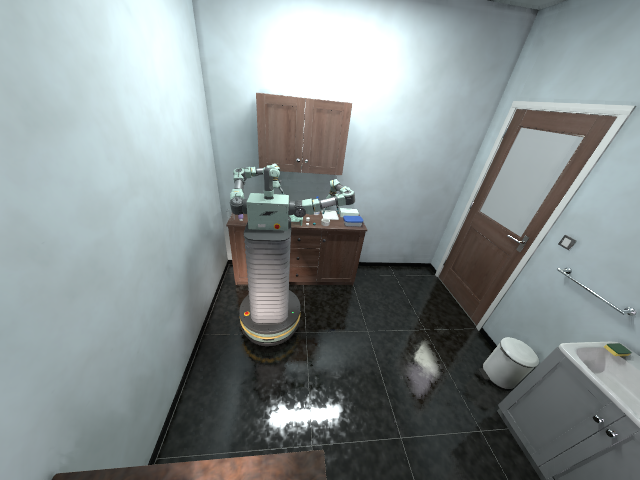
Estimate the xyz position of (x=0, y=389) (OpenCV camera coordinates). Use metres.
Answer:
(-0.862, 0.403, 0.633)

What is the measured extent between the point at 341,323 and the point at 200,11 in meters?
2.854

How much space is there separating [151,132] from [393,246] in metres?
2.715

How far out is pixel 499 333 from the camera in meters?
2.225

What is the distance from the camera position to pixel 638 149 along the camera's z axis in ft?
4.486

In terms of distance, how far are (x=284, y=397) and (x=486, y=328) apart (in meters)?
2.061

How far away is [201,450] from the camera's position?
1.452 metres

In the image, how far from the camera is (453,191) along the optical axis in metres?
2.764

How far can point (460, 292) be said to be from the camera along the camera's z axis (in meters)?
2.745

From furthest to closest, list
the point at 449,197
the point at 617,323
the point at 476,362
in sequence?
the point at 449,197 > the point at 476,362 > the point at 617,323

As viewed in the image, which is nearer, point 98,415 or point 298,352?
point 98,415

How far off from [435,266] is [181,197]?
307.4cm

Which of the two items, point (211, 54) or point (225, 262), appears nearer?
point (211, 54)

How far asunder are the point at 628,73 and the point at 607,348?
1.643m

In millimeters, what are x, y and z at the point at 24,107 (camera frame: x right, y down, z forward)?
(-844, -378, 671)

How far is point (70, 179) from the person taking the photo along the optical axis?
81.7 cm

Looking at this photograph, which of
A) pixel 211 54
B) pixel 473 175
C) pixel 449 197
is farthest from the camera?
pixel 449 197

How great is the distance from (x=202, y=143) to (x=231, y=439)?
7.261 feet

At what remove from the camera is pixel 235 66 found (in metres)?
1.956

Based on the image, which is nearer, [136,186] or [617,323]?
[136,186]

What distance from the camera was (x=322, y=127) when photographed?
2.070 meters

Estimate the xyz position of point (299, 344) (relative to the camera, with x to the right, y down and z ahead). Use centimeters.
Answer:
(-18.5, 94.6, 212.6)

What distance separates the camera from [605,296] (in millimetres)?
1491
